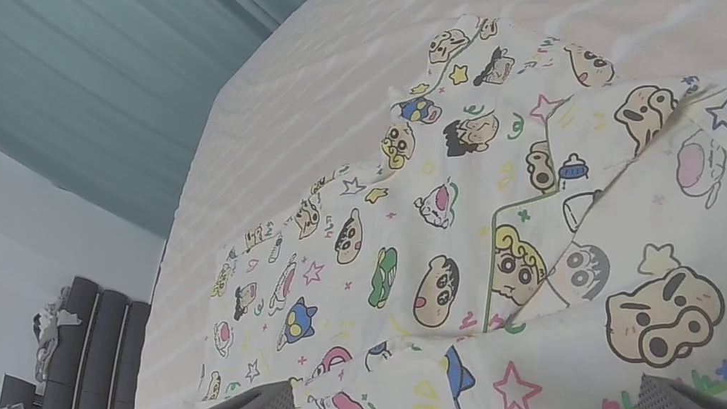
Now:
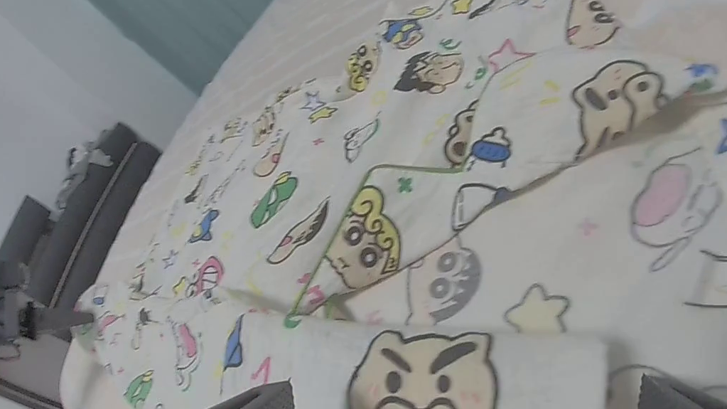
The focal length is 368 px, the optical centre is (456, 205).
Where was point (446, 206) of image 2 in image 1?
[560, 219]
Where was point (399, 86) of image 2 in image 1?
[451, 153]
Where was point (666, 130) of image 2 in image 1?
[674, 125]
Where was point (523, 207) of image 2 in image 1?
[610, 202]
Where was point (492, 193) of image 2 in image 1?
[591, 196]
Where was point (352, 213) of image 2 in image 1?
[498, 249]
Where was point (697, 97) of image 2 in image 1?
[688, 98]
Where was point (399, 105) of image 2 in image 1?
[461, 167]
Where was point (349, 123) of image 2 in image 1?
[411, 194]
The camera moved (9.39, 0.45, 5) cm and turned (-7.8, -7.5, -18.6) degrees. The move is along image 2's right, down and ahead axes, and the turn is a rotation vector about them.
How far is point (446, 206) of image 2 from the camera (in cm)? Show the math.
Match in image 1: (560, 219)
Lens distortion: small
Corrected for the turn = (560, 219) rotated by (7.8, 7.5, 18.6) degrees = (611, 211)
Parallax in x = 611 - 446 = 165 px
Pixels from centre = 611 - 456 = 155 px
Depth = (focal length * move right - pixels from centre * move ahead) / parallax = (368 * 9.39 - 155 * 5) / 165 = (3455.52 - 775) / 165 = 2680.52 / 165 = 16.2 cm
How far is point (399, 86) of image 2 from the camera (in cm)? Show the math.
Match in image 1: (451, 153)
Lens distortion: small
Corrected for the turn = (451, 153) rotated by (7.8, 7.5, 18.6) degrees = (525, 110)
Parallax in x = 525 - 399 = 126 px
Pixels from centre = 525 - 456 = 69 px
Depth = (focal length * move right - pixels from centre * move ahead) / parallax = (368 * 9.39 - 69 * 5) / 126 = (3455.52 - 345) / 126 = 3110.52 / 126 = 24.7 cm
